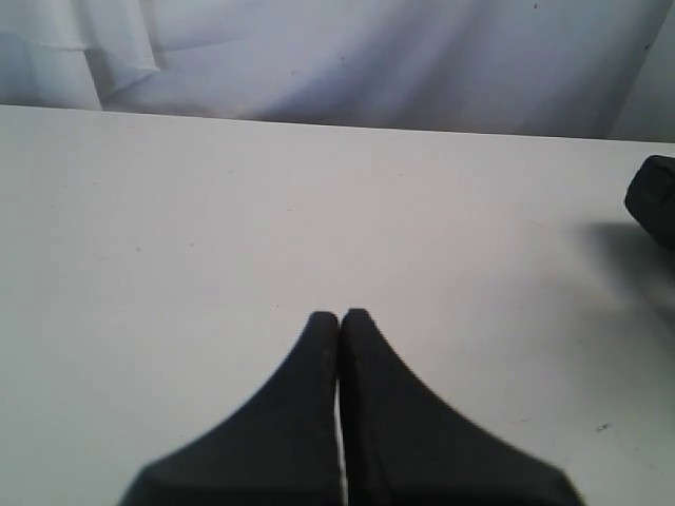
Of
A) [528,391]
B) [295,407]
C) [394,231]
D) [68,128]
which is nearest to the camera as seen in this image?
[295,407]

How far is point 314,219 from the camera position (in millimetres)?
493

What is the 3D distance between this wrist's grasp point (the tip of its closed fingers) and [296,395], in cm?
4.2

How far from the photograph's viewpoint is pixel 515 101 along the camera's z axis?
0.838m

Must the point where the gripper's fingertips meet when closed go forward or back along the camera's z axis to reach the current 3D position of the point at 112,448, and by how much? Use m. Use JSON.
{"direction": "forward", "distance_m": 0.168}

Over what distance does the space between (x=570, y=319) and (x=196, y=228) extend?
0.320 metres

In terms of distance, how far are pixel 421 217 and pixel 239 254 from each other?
18.1cm

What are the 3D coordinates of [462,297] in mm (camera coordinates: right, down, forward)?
(100, 54, 411)

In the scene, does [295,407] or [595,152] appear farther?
[595,152]

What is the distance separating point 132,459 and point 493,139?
56.4 cm

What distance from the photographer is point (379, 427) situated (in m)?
0.069

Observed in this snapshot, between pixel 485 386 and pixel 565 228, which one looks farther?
pixel 565 228

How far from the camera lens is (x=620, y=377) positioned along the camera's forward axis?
35.2cm

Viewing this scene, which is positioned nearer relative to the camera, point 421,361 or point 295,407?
point 295,407

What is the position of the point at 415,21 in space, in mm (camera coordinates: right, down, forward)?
(114, -300, 753)

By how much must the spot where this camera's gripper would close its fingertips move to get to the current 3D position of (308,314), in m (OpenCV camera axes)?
(-0.022, 0.031, 0.263)

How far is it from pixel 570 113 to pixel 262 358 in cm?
72.3

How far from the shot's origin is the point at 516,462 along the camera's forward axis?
60 mm

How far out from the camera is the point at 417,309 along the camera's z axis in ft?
1.298

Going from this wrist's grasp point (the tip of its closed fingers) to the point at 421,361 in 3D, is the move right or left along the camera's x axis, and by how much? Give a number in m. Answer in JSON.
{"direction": "right", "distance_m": 0.056}

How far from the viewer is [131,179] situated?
1.768 ft

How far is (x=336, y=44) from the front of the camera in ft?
2.506

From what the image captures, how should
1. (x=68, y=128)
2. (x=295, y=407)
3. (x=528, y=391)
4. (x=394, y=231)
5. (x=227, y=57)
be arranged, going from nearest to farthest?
(x=295, y=407), (x=528, y=391), (x=394, y=231), (x=68, y=128), (x=227, y=57)

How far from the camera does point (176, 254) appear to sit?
0.437 metres

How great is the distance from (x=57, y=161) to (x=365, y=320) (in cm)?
55.5

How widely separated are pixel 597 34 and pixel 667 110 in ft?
0.521

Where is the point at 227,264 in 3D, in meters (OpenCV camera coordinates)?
(-0.090, 0.029, 0.430)
